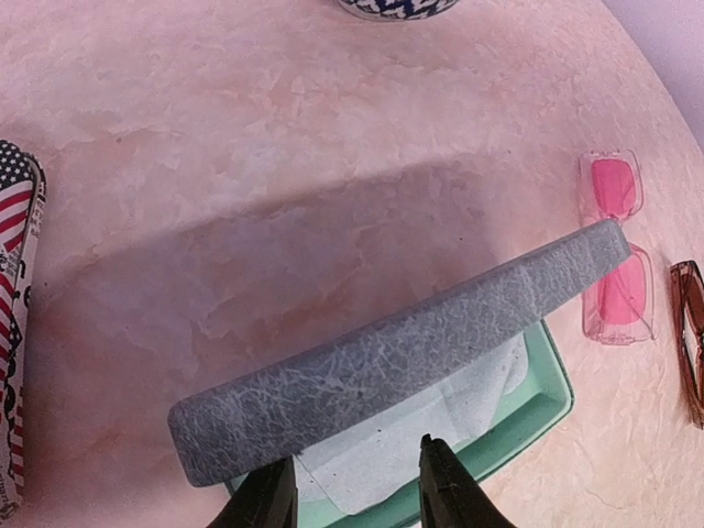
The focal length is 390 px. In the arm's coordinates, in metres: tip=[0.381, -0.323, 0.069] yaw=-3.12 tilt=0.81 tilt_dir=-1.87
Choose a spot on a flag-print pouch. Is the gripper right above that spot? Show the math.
Flag-print pouch: at (23, 184)
Where the gripper would land: (318, 435)
Offset right in the picture ≈ -0.126 m
Offset up in the picture ≈ 0.088 m
Picture right, in the arm's axes = (cos(yaw), sin(yaw)) = (cos(-3.12), sin(-3.12)) = (-1.000, -0.022)
Picture up, in the arm's axes = (-sin(yaw), cos(yaw)) = (0.022, -1.000)
Move = offset right * picture right + offset up * picture up = -0.126 * (-1.000, -0.022) + 0.088 * (0.022, -1.000) = (0.128, -0.085) m
New position = tip + move = (0.381, -0.323) + (0.128, -0.085) = (0.509, -0.408) m
Distance to move = sqrt(0.128^2 + (-0.085)^2) = 0.154 m
Lined up (within 0.02 m)? 0.154 >= 0.02, so no
